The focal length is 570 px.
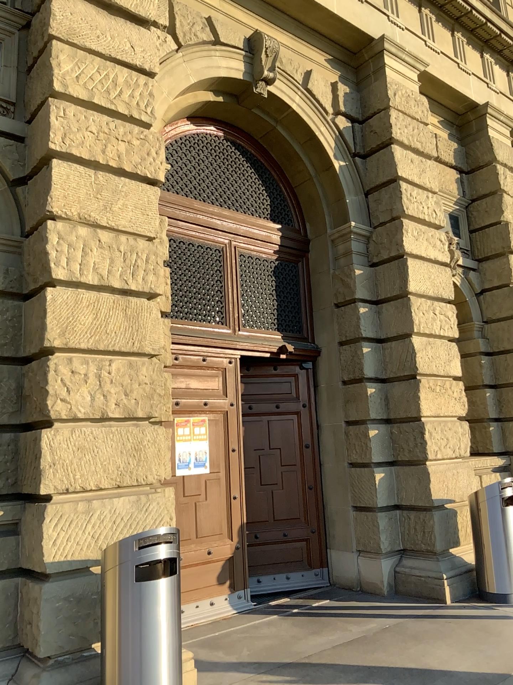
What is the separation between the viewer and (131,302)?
178 inches

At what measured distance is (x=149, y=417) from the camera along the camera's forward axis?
4461mm

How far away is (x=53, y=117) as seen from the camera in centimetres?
436

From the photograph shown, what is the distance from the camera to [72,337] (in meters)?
4.14

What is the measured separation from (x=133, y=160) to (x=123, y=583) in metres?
3.28

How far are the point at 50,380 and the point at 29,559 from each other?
4.09 feet

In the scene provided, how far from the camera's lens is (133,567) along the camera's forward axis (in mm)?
3439

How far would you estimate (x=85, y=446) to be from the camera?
4.08 meters

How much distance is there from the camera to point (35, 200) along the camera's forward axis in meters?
4.69

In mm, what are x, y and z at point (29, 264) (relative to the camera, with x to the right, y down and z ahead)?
(-1847, -573, 4648)

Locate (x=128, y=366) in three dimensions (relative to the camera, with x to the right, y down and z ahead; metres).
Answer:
(-0.99, 0.24, 4.43)

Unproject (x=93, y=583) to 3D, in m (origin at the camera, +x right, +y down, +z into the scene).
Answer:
(-1.11, 1.70, 3.91)

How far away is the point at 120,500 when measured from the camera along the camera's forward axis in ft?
13.7

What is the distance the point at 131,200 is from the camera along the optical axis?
4738 millimetres
